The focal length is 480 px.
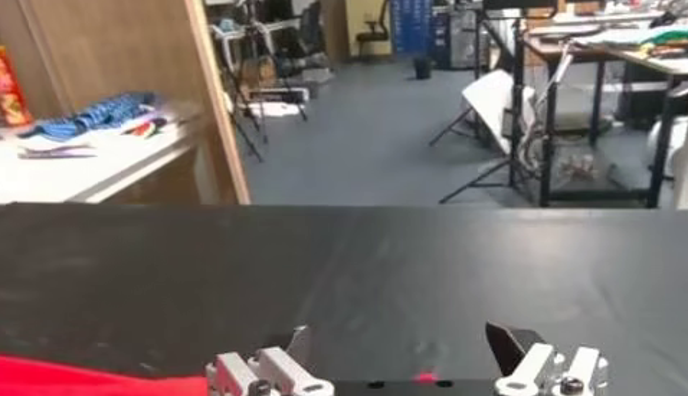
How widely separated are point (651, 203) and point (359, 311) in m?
2.23

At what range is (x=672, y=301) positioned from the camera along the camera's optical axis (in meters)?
0.38

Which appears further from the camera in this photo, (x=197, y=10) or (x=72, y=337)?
(x=197, y=10)

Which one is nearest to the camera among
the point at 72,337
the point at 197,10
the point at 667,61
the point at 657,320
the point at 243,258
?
the point at 657,320

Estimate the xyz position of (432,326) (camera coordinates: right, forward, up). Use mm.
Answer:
(74, 388, -107)

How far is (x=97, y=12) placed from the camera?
1429 millimetres

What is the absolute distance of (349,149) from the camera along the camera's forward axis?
139.12 inches

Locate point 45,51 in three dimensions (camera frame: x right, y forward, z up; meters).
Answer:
(-0.887, 1.496, 0.434)

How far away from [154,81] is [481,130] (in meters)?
2.51

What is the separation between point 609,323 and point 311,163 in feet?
9.98

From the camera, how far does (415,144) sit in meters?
3.46

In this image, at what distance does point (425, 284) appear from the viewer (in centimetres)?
44.3

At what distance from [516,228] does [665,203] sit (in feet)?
7.11

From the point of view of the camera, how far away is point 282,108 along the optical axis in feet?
15.76

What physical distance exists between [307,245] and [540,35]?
226.4 centimetres

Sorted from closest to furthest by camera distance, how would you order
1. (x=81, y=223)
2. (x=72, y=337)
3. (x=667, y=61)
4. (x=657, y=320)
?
(x=657, y=320) → (x=72, y=337) → (x=81, y=223) → (x=667, y=61)

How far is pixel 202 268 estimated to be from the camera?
1.724ft

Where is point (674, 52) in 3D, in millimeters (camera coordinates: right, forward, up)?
(980, 1351, 432)

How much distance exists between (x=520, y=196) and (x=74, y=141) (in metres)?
2.04

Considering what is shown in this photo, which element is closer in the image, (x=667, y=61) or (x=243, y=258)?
(x=243, y=258)

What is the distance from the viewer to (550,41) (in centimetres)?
217.1

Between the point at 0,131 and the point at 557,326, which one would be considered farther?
the point at 0,131

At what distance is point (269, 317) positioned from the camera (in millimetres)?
430
